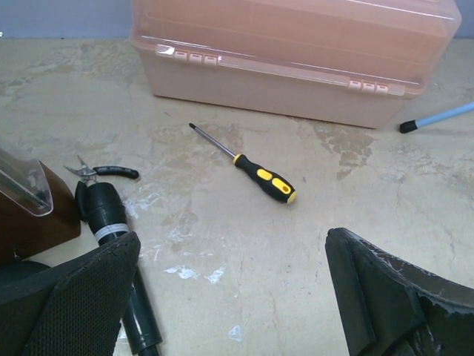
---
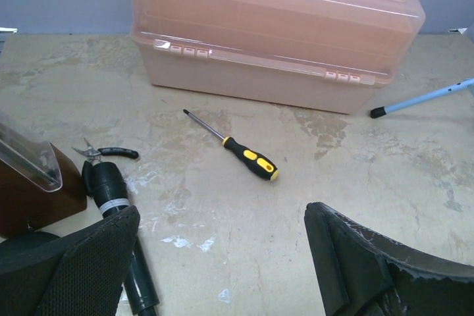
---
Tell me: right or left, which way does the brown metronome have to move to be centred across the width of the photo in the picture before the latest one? Right.
